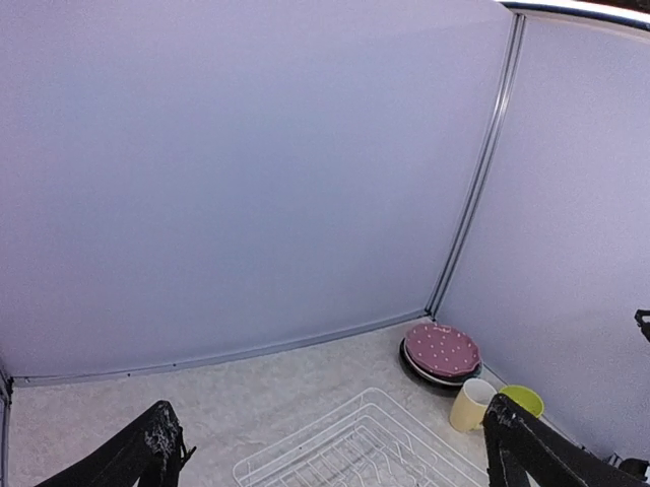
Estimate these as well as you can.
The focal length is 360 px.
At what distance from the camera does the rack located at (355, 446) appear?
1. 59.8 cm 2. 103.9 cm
1
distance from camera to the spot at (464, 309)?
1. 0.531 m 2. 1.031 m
2
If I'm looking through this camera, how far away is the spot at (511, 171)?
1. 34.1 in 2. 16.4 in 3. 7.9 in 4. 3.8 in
1
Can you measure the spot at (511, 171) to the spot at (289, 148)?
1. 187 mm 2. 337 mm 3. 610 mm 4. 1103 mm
3
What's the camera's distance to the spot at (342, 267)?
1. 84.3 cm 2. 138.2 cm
1
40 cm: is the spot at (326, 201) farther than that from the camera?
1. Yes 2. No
1
